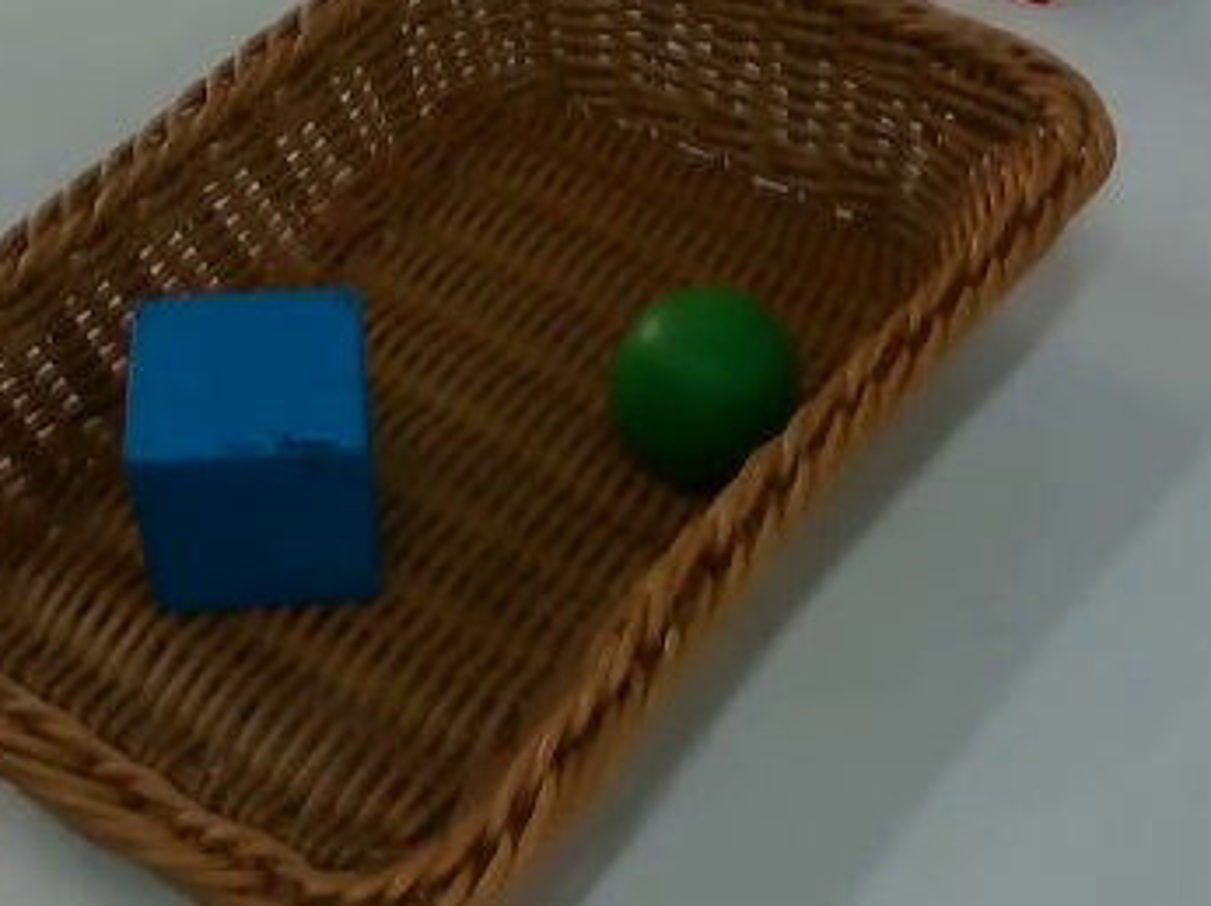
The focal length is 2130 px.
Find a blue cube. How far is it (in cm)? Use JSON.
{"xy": [250, 459], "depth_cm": 43.3}
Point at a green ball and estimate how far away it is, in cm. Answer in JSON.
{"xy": [708, 358], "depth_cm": 47.4}
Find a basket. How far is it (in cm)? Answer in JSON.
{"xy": [575, 96], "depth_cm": 59.0}
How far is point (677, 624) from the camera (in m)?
0.417
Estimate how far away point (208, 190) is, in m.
0.519
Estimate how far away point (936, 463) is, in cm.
51.9
